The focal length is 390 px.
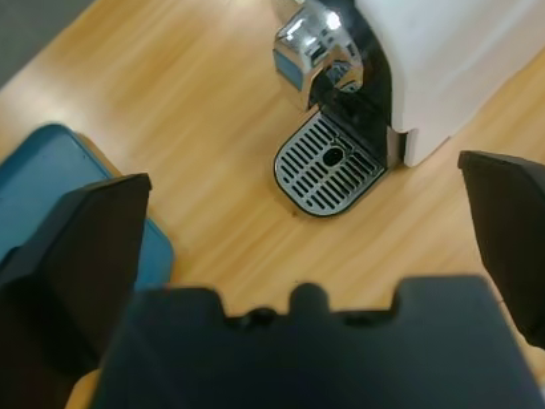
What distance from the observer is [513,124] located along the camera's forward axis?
1.073ft

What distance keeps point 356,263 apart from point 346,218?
4.1cm

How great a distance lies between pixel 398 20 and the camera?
0.537ft

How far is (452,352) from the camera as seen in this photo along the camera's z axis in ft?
0.153

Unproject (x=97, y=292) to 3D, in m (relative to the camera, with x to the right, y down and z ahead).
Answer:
(-0.039, 0.020, 0.092)

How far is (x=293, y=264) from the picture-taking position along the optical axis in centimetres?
35.3

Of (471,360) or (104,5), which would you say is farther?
(104,5)

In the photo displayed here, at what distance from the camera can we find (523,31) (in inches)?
9.60

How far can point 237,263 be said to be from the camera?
36.8cm

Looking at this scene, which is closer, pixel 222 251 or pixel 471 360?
pixel 471 360

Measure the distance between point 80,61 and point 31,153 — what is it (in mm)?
119

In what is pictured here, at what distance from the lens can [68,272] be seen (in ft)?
0.271

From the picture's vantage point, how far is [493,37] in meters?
0.216

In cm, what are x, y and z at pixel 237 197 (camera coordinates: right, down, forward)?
(-3.3, -0.7, 38.3)

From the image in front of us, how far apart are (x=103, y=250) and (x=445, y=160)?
0.312 metres

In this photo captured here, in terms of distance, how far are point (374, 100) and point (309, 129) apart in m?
0.126

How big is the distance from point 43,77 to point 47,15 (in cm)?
132.5

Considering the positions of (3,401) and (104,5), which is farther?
(104,5)

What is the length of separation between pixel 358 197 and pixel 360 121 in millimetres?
72

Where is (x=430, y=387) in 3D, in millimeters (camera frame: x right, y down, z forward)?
(18, 21, 44)

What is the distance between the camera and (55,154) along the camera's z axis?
17.69 inches

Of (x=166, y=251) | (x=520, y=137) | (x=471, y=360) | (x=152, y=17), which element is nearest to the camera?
(x=471, y=360)

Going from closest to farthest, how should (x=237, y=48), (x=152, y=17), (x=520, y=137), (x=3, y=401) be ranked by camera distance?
1. (x=3, y=401)
2. (x=520, y=137)
3. (x=237, y=48)
4. (x=152, y=17)
